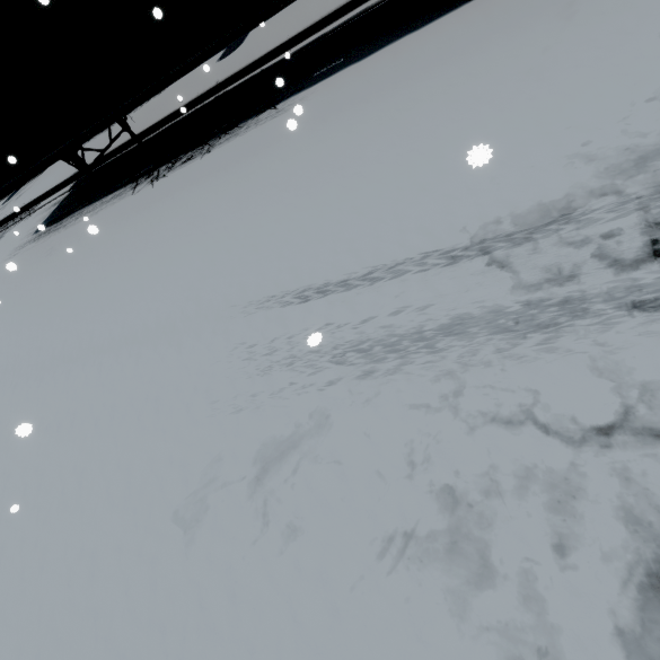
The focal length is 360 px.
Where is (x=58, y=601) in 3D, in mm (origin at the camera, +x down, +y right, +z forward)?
(1952, -1951, 2509)

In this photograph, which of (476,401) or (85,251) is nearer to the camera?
(476,401)

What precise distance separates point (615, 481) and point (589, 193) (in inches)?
76.2

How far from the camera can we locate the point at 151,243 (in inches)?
230

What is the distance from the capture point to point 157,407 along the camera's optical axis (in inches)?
130

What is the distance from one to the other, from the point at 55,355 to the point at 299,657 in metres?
5.10

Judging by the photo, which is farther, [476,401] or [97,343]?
[97,343]

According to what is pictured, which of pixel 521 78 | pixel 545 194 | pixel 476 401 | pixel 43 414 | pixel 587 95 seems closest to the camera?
pixel 476 401

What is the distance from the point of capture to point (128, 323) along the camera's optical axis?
4564mm

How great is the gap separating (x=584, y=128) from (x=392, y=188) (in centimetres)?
158

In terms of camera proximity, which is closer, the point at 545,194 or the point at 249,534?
the point at 249,534

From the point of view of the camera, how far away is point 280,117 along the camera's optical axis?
654 cm

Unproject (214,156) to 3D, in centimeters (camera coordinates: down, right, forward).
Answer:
(-333, -221, 700)

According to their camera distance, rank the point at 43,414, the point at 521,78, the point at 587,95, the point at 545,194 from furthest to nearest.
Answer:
the point at 43,414 > the point at 521,78 > the point at 587,95 > the point at 545,194

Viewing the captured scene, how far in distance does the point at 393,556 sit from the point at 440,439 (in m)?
0.64

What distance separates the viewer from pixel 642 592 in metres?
1.35

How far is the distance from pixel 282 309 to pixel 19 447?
11.5ft

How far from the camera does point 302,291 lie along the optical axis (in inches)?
131

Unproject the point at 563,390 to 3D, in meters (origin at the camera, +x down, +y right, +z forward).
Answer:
(0.32, 1.21, 1.88)

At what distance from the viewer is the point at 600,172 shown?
2.60 meters

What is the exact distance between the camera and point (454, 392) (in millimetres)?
2131

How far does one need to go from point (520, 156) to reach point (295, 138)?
3643mm

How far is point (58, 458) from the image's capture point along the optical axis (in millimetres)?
3540
